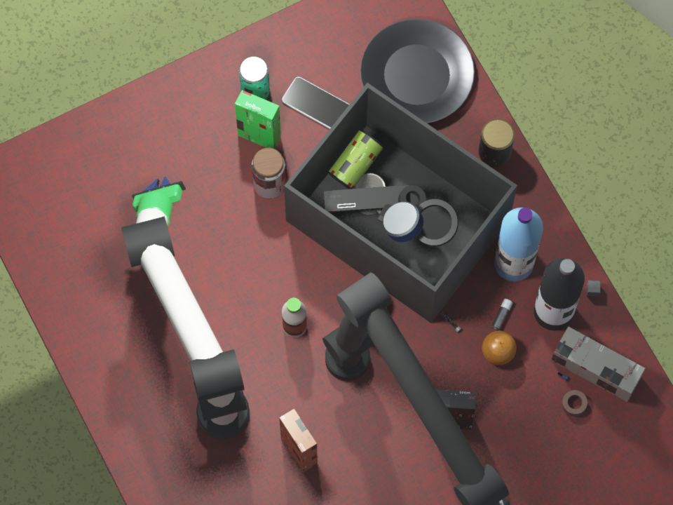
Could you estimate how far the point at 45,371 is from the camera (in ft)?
19.43

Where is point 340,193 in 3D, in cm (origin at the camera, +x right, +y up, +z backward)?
(0.8, 12.8, -498.8)

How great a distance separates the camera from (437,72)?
17.091 ft

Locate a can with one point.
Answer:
(496, 142)

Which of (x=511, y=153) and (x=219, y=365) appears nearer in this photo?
(x=219, y=365)

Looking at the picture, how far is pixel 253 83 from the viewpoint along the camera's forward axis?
5.08 metres

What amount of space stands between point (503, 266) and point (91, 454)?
4.601ft

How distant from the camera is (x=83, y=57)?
6214mm

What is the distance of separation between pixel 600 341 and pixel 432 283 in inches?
15.33

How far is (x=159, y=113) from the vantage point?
517.8 cm

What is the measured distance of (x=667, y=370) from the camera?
19.444ft

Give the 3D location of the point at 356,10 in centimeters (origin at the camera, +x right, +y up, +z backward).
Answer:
(4.6, 55.9, -526.5)

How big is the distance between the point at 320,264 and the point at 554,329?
53.7 centimetres

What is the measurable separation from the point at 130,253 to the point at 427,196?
73.7 centimetres

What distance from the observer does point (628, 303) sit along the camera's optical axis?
19.642 ft

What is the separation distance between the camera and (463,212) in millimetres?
5098

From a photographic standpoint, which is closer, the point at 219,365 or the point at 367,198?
the point at 219,365
